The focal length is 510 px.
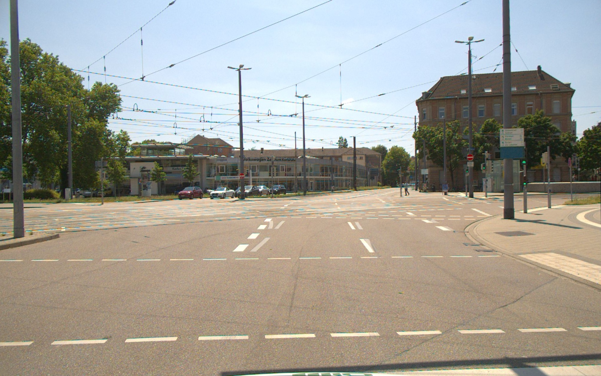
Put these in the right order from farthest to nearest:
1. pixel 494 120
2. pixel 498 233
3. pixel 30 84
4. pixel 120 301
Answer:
pixel 494 120 → pixel 30 84 → pixel 498 233 → pixel 120 301

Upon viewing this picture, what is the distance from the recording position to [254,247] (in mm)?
12988

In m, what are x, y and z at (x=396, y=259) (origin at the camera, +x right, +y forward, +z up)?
(1.96, 10.88, -1.54)

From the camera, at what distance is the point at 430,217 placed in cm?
2302

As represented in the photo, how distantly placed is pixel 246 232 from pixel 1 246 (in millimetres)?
7137

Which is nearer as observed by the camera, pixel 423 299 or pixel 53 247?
pixel 423 299

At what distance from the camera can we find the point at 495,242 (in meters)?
14.2

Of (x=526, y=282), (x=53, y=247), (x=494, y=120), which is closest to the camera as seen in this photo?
(x=526, y=282)

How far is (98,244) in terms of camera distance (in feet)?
44.7

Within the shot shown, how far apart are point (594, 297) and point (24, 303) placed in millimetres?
7843

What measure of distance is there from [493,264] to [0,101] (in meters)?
64.0

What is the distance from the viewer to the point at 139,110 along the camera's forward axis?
1056 inches

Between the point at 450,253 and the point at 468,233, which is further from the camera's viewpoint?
the point at 468,233

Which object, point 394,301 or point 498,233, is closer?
point 394,301

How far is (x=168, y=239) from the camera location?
49.1ft

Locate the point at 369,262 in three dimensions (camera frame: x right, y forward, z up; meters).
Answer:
(1.32, 10.48, -1.53)

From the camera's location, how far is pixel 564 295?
287 inches

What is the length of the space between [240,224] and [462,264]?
35.9 ft

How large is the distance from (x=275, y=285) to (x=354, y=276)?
5.11 ft

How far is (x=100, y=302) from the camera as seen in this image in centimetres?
669

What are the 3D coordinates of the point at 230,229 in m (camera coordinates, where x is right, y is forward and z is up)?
(-2.64, 17.75, -1.49)

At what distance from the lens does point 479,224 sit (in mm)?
19534

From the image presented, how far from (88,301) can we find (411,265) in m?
5.99
